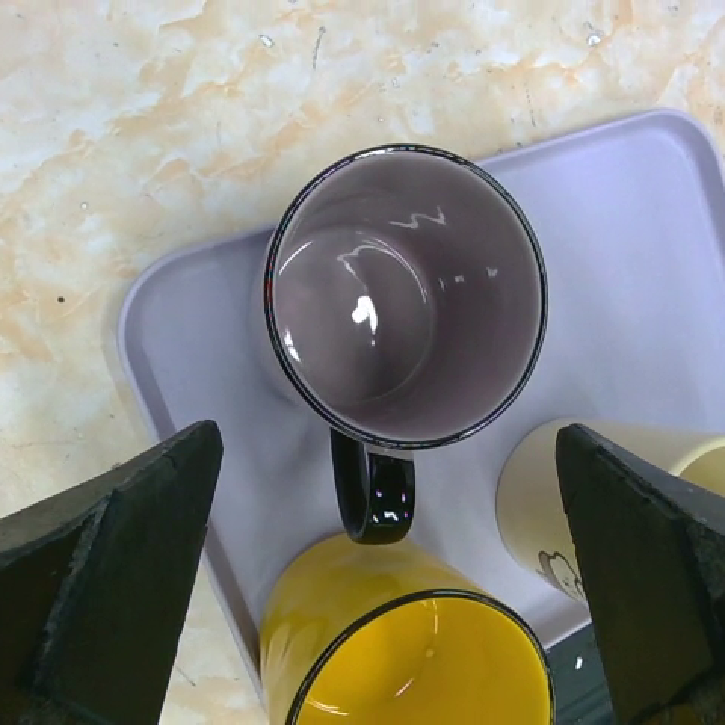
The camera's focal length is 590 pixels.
Prompt: How far from the tips of my gripper is the yellow cup @ (379, 635)? A rough figure will do. Tell me briefly.
Response: 0.13 meters.

Prompt: How far from the tips of my gripper is the tray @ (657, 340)? A rough figure will do. Tell me briefly.
Response: 0.21 meters.

